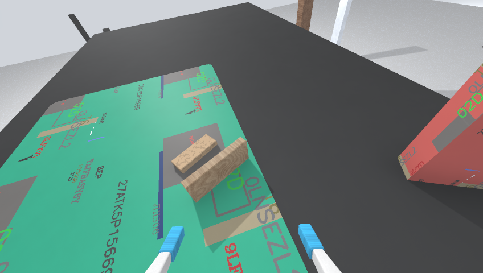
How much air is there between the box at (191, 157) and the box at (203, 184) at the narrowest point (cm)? 3.6
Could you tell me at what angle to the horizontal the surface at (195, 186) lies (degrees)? 90
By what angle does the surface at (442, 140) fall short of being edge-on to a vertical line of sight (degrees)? 0
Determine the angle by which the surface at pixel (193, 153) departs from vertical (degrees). 90
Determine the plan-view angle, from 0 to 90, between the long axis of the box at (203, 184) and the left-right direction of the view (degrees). 43
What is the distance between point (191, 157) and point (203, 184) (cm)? 5.5
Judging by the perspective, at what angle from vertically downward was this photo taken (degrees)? 43
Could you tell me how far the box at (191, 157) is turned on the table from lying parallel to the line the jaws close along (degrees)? 47
